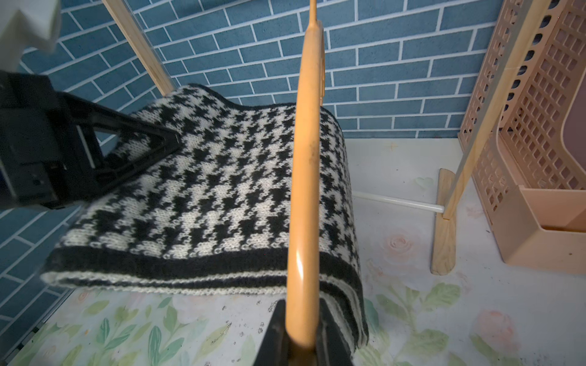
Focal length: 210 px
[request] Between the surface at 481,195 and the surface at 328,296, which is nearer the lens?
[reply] the surface at 328,296
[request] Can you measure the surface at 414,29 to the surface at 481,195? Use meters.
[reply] 0.336 m
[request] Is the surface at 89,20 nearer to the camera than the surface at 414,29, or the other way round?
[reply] the surface at 414,29
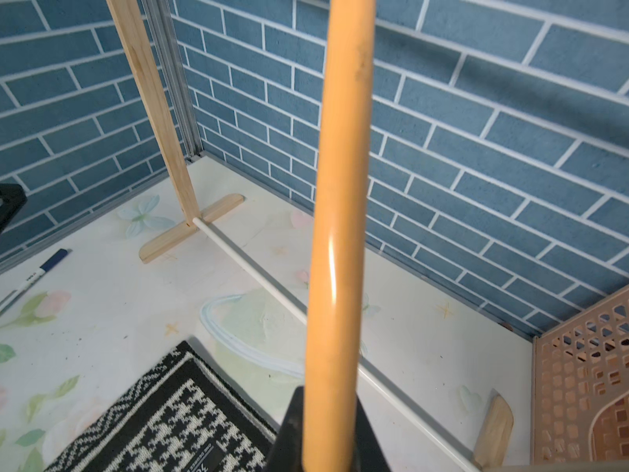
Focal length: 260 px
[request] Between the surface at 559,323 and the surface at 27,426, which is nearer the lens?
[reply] the surface at 27,426
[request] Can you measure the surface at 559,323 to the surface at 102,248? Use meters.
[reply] 0.815 m
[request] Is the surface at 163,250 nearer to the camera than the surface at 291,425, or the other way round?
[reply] the surface at 291,425
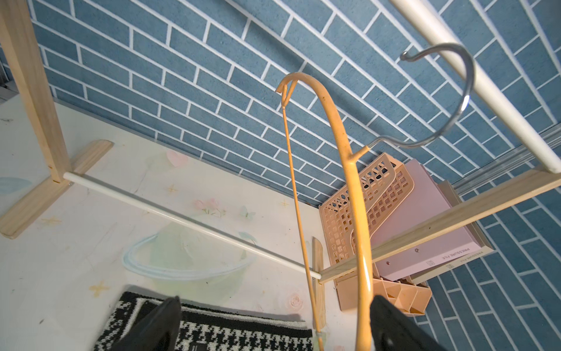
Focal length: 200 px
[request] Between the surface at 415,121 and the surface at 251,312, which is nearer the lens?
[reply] the surface at 251,312
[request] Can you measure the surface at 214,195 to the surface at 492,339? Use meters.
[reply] 0.791 m
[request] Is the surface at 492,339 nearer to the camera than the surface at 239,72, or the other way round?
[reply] the surface at 239,72
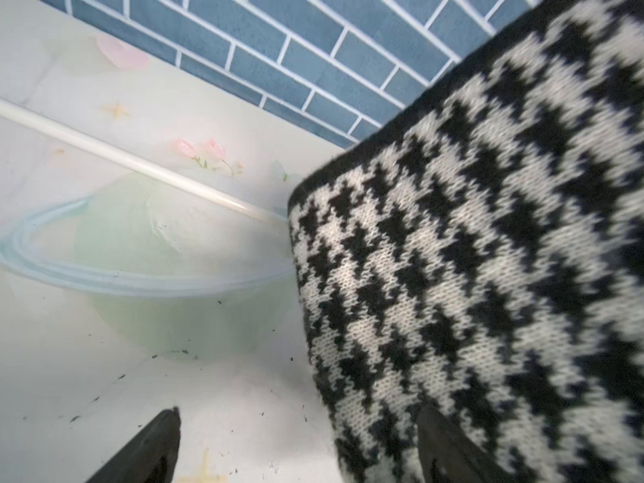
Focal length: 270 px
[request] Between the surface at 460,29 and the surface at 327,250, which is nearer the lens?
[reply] the surface at 327,250
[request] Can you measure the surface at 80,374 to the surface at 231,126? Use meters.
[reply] 0.297 m
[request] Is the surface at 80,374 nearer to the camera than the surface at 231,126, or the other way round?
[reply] the surface at 80,374
